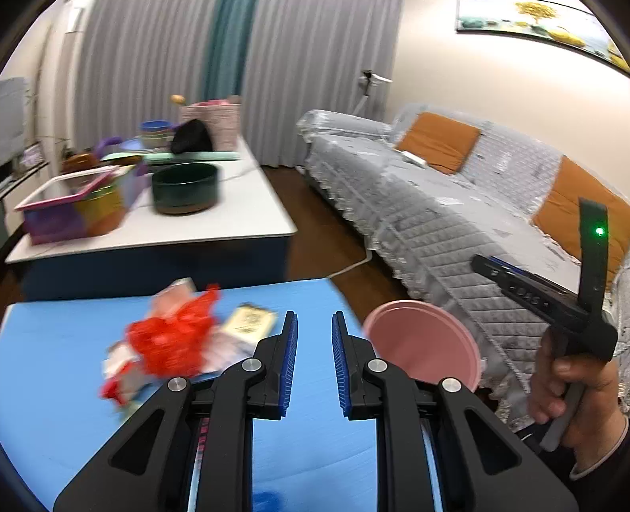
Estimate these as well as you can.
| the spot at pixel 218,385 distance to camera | 0.07 m |
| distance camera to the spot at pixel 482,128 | 1.05 m |
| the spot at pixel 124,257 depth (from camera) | 0.28 m |
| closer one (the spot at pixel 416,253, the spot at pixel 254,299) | the spot at pixel 254,299 |
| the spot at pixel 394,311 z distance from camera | 0.48 m |
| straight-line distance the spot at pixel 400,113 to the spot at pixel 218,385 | 2.11 m |
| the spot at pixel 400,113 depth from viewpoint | 1.65 m |
